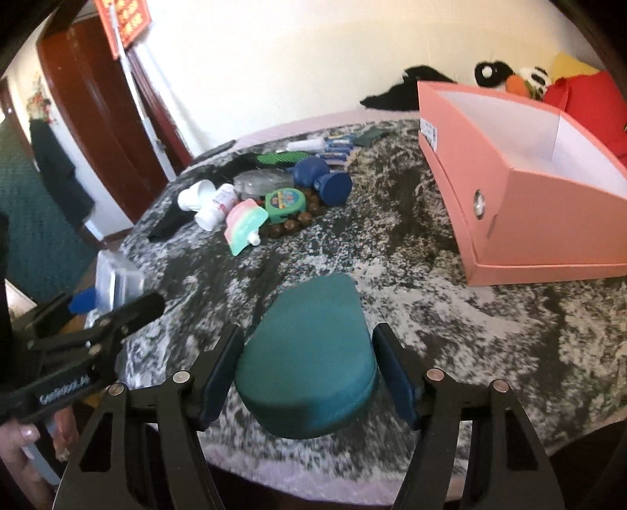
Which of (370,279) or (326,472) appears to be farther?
(370,279)

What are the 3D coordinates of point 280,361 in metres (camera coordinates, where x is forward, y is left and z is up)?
(0.089, 0.011, -0.037)

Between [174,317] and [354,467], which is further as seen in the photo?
[174,317]

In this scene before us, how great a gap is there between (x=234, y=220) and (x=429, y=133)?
33.4 centimetres

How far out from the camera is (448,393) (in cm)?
6.0

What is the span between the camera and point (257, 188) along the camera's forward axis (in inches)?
13.75

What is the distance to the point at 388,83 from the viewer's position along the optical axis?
1.921 ft

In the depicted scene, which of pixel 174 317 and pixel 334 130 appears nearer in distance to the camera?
pixel 174 317

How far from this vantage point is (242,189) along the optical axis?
36.1 cm

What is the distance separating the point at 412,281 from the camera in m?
0.224

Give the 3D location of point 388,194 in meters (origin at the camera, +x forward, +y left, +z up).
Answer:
(0.316, -0.113, 0.101)

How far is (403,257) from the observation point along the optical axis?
24.4 cm

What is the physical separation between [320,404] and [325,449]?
0.438ft

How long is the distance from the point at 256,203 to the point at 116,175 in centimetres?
159.2

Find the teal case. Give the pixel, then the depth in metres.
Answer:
[310,365], 0.084 metres

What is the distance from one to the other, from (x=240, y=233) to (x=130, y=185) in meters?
1.606

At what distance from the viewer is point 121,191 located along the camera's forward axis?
1.283 metres

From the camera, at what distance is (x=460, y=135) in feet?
0.610
